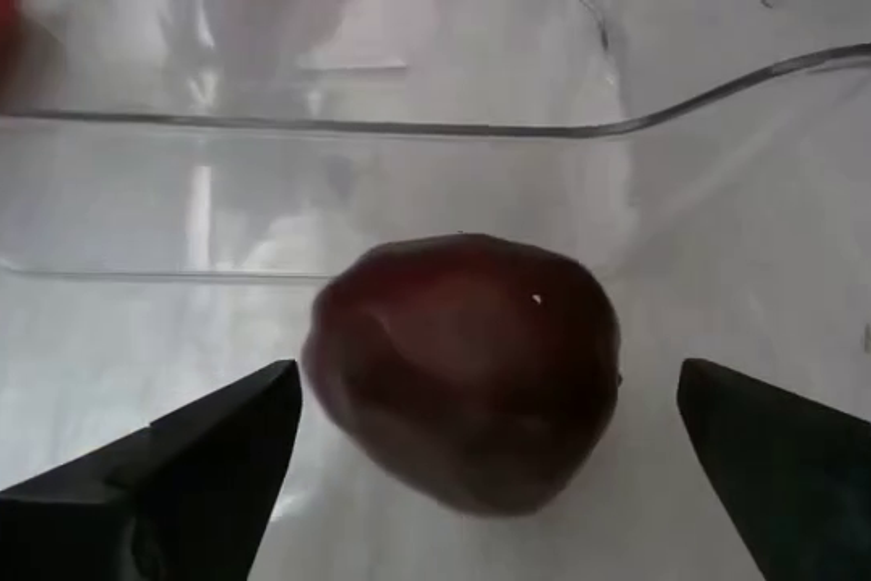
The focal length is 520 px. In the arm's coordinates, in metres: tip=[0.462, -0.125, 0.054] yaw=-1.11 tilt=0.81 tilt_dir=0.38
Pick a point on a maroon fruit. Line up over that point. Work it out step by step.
Maroon fruit: pixel (460, 352)
Spot straight below the gripper: (490, 386)
Gap right in the image ≈ -0.008 m
Gap up in the image ≈ 0.002 m
Image right, in the arm's axes = (cos(yaw), sin(yaw)) = (cos(-1.11), sin(-1.11)) = (0.445, -0.896)
Image up, in the arm's axes = (-sin(yaw), cos(yaw)) = (0.896, 0.445)
Move = gap right × image right + gap up × image up = -0.008 × (0.445, -0.896) + 0.002 × (0.896, 0.445) = (-0.002, 0.008) m
New position = tip + move = (0.462, -0.125) + (-0.002, 0.008) = (0.460, -0.117) m
Length of the move = √((-0.002)² + 0.008²) = 0.008 m
Lined up before the move (within 0.02 m)? 0.008 < 0.02, so yes
